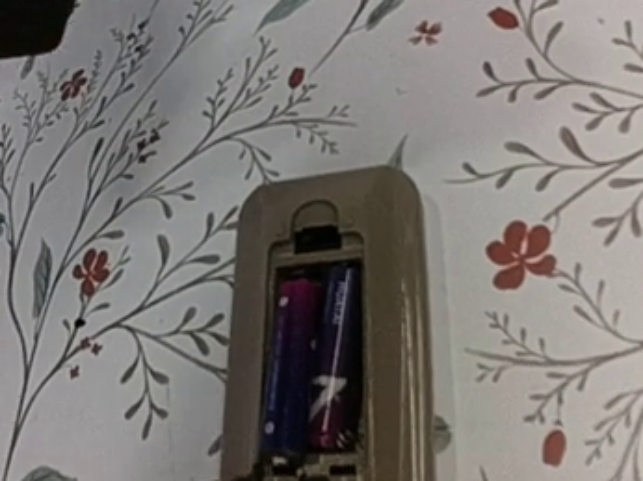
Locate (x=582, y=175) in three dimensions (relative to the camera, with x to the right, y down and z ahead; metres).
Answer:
(0.070, -0.016, 0.159)

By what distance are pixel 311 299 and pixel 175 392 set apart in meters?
0.053

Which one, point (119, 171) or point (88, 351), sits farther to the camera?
point (119, 171)

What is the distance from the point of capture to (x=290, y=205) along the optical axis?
16.1 cm

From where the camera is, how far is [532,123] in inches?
6.71

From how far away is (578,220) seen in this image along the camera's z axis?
0.509 ft

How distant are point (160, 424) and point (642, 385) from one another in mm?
125

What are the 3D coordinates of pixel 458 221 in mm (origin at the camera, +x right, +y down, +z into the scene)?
(36, -5, 166)

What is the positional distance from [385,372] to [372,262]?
0.085 ft

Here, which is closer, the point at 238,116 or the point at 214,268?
the point at 214,268

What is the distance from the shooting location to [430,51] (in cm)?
19.1

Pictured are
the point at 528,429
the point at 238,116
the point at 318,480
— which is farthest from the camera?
the point at 238,116

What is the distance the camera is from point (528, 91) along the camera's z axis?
0.572 ft

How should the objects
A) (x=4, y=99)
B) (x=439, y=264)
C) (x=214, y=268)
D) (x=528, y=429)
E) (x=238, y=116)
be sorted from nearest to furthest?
(x=528, y=429)
(x=439, y=264)
(x=214, y=268)
(x=238, y=116)
(x=4, y=99)

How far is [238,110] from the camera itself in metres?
0.204

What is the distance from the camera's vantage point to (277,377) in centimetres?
14.2

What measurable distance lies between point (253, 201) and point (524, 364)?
81mm

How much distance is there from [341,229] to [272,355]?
0.112 ft

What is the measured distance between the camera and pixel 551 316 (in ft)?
0.487

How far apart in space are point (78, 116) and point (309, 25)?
0.096 metres

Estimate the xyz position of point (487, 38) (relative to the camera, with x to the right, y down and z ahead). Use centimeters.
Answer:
(5.3, -6.2, 18.6)

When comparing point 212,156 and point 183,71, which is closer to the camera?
point 212,156

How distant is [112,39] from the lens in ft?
0.794
